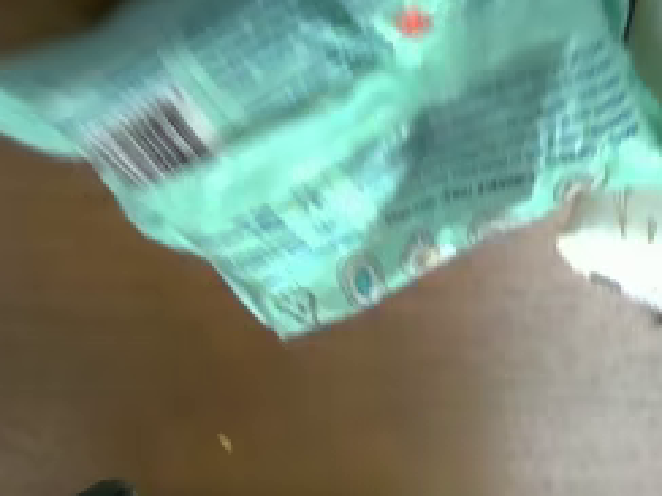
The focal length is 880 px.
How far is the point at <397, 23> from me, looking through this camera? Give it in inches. Estimated at 5.5 inches.
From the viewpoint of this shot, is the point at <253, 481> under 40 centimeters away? yes
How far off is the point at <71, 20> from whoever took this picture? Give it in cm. It's 18.2 centimeters away.
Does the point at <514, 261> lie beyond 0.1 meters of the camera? yes
